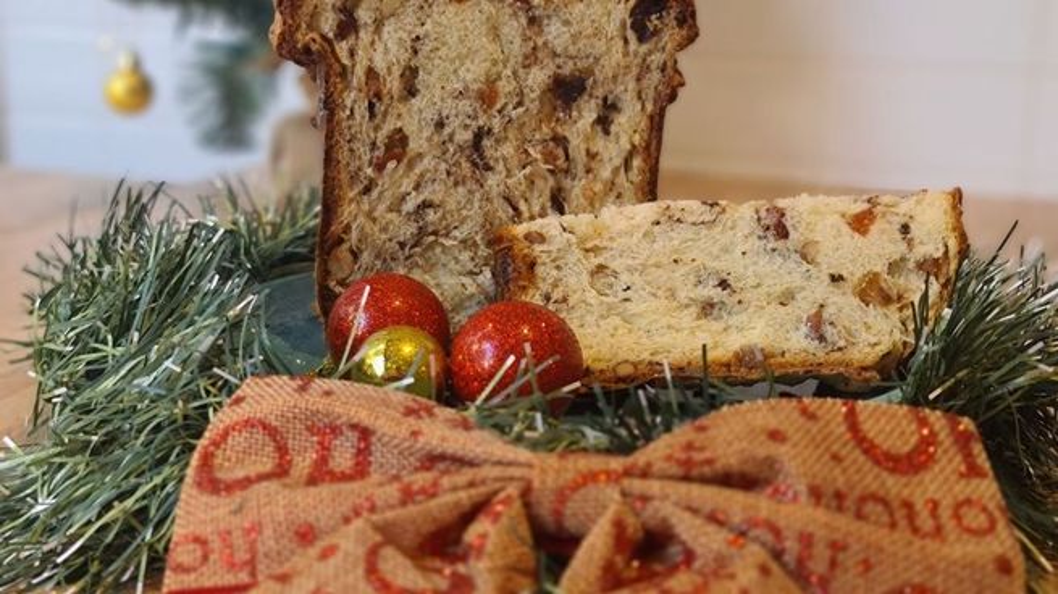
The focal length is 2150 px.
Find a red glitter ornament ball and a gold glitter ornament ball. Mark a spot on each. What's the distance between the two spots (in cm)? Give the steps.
Red glitter ornament ball: pixel (509, 343), depth: about 64.6 cm
Gold glitter ornament ball: pixel (403, 362), depth: about 64.8 cm
Difference in the image plane: about 3.3 cm
Depth difference = 64.8 - 64.6 = 0.2 cm
Distance = sqrt(difference in the image plane^2 + depth difference^2) = sqrt(3.3^2 + 0.2^2) = 3.3 cm
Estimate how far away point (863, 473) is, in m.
0.548
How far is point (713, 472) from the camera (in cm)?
54.2
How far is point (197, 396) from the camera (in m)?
0.632
